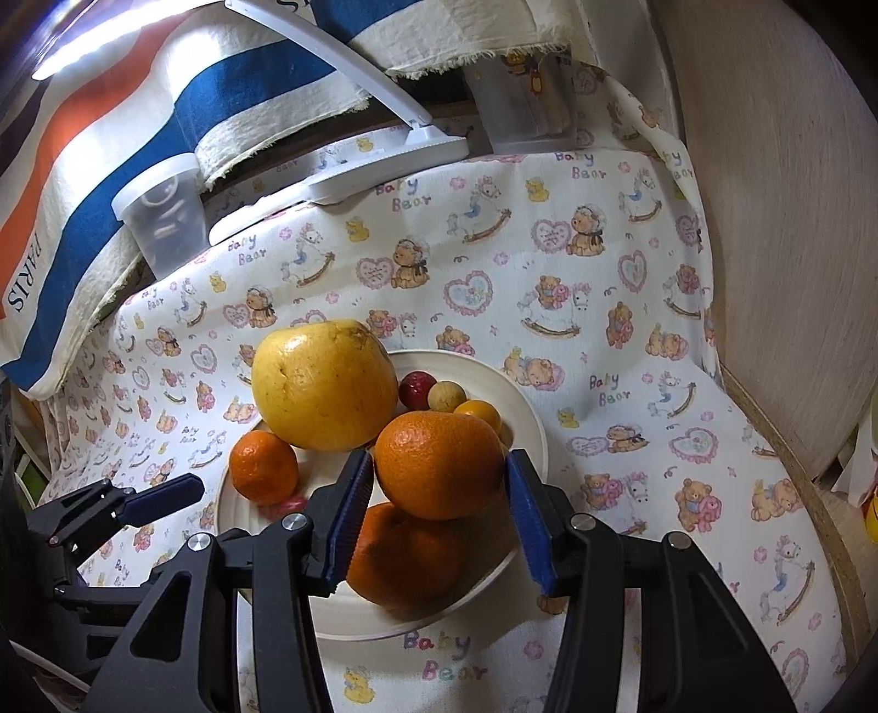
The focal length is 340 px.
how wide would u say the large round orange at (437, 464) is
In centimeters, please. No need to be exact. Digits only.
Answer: 5
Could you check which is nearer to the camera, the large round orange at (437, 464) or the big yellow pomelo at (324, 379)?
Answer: large round orange
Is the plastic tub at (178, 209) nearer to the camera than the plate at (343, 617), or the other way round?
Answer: plate
